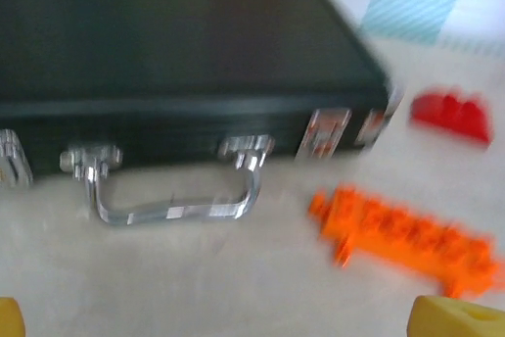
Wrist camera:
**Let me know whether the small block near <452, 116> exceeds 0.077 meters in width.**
No.

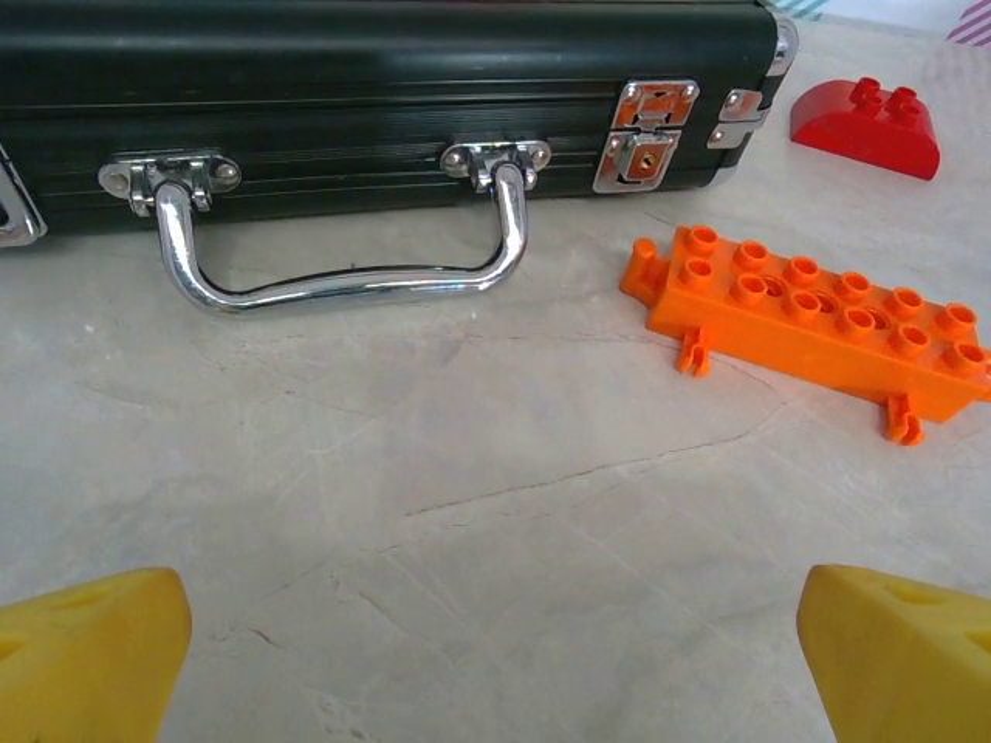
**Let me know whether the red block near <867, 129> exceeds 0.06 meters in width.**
No.

